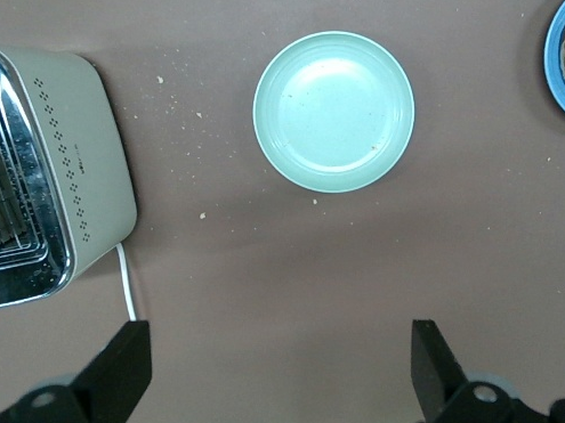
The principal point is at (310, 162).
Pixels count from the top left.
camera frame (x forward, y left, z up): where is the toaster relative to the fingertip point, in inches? 9.4, 9.4, 1.2
